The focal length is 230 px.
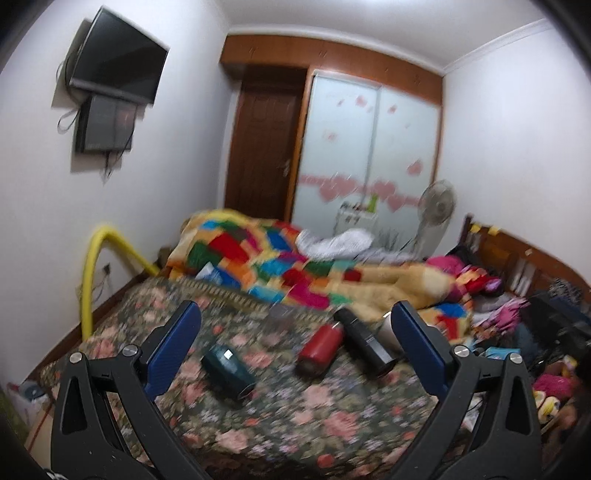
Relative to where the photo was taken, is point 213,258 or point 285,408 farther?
point 213,258

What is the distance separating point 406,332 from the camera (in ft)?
0.306

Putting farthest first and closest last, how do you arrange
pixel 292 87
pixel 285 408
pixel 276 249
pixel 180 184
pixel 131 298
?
pixel 292 87 → pixel 180 184 → pixel 276 249 → pixel 131 298 → pixel 285 408

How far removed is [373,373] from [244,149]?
9.432 feet

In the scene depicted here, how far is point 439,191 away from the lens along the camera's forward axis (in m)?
1.671

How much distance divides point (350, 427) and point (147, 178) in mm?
1724

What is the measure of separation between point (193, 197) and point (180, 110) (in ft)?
3.137

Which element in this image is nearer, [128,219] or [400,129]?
[128,219]

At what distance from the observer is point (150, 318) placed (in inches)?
18.39

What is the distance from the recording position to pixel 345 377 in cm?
38.0

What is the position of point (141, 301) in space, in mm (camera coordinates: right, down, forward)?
(-442, 182, 525)

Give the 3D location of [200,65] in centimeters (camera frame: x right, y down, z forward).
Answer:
(-88.0, -160.1, 151.5)

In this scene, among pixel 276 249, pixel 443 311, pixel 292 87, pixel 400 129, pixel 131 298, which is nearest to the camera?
pixel 131 298

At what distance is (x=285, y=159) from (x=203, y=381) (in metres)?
2.723

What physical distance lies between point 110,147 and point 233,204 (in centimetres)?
215.0

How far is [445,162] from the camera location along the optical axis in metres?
1.911

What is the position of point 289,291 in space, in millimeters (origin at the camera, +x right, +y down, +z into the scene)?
(-20, 181, 768)

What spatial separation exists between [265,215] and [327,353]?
268.2cm

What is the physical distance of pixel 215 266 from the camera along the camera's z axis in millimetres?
783

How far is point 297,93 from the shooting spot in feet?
8.152

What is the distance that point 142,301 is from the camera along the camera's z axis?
529 mm

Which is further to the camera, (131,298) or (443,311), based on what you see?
(443,311)

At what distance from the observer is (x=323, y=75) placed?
1881 millimetres
